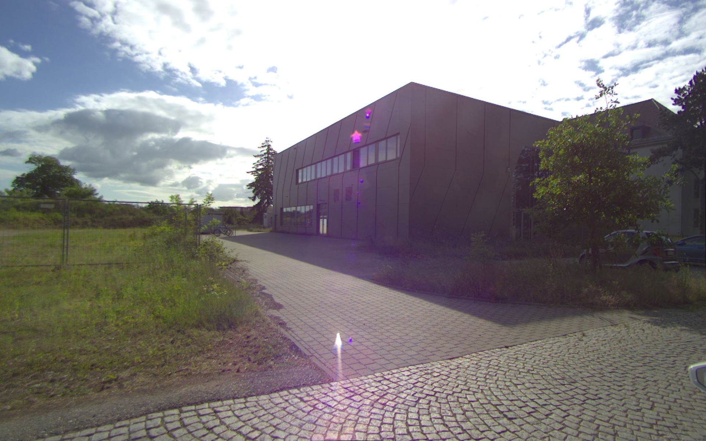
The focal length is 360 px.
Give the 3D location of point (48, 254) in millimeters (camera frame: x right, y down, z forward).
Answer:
(-10213, 1000, 12024)

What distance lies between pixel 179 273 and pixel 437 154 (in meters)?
19.3

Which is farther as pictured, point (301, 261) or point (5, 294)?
point (301, 261)

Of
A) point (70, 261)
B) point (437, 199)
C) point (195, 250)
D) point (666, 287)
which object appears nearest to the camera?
point (666, 287)

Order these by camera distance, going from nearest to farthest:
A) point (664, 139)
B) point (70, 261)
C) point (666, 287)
point (666, 287), point (70, 261), point (664, 139)

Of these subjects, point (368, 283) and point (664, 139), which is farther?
point (664, 139)

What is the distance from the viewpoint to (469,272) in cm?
870

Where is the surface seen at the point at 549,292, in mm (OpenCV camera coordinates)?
(4140, 1431, 7750)

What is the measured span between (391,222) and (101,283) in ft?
62.6

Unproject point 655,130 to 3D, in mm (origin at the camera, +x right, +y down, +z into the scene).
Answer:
(37324, -11111, 45124)

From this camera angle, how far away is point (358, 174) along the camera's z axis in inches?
1128

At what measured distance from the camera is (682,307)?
23.5 feet

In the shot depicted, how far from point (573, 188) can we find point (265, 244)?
44.7 feet

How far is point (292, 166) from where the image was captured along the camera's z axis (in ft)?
137

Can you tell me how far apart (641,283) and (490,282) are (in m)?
3.41

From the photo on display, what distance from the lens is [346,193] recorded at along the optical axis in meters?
30.0

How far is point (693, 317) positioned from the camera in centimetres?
616

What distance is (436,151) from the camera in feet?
78.8

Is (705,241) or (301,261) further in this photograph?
(705,241)

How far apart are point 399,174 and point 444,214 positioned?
4021 mm

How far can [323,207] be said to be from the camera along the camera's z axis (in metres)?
33.2

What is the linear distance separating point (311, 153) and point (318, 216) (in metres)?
6.32

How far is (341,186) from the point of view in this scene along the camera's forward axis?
30.7 metres
